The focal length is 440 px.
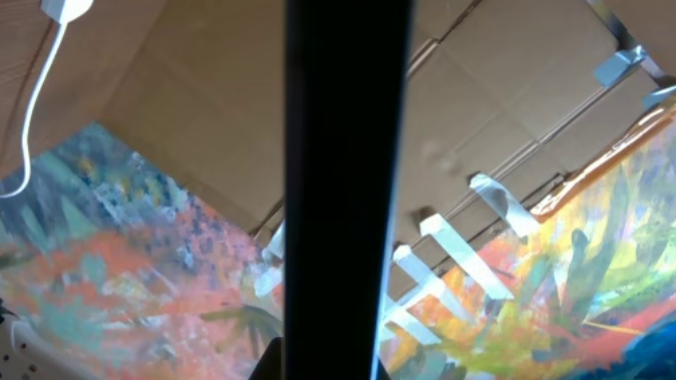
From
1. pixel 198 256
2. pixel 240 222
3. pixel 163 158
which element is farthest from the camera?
pixel 198 256

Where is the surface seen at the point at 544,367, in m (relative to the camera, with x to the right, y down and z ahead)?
(0.560, 0.486, 1.210)

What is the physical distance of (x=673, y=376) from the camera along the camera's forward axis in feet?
3.863

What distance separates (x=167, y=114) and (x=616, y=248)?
3.387ft

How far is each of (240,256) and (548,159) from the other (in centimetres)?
75.3

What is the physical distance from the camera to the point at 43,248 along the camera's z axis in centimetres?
111.6

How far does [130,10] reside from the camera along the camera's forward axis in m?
0.674

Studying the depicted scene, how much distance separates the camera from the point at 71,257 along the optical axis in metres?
1.131

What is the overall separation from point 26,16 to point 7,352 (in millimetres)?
353

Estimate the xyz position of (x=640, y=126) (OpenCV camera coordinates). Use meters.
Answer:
(0.572, -0.120, 0.871)

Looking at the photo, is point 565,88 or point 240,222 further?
point 240,222

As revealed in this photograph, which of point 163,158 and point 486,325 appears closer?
point 163,158

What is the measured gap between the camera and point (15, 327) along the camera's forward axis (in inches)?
17.31

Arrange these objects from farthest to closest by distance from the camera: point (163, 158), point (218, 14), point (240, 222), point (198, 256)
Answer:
1. point (198, 256)
2. point (240, 222)
3. point (163, 158)
4. point (218, 14)

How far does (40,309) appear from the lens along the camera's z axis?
1.226 meters

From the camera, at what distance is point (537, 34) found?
825 mm

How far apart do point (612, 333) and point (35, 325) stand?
64.26 inches

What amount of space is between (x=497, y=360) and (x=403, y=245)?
46.2 centimetres

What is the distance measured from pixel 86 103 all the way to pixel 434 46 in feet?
2.179

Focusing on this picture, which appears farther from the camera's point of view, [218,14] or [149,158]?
[149,158]

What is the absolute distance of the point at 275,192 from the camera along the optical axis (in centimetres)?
100.6

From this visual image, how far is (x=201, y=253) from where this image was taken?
111.8cm

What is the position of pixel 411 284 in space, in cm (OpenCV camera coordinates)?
(18.5, 24.2, 112.1)
